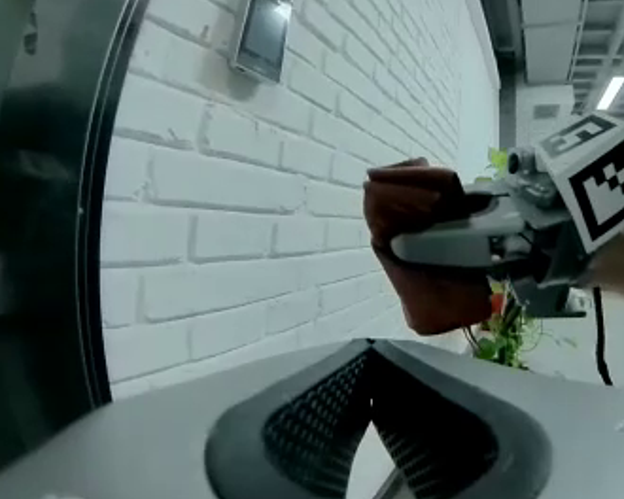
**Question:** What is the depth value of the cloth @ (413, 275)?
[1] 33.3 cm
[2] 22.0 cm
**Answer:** 2

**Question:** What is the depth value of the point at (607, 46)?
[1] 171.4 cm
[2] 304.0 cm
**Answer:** 1

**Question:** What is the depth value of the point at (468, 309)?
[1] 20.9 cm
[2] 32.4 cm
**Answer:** 1

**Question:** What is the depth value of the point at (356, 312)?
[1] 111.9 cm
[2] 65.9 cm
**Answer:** 2

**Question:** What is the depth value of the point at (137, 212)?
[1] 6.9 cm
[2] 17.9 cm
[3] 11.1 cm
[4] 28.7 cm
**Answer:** 4

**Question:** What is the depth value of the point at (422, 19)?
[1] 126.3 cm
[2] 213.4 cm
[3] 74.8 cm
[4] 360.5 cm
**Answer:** 3

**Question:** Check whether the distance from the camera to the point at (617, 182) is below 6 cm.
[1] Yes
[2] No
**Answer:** 2

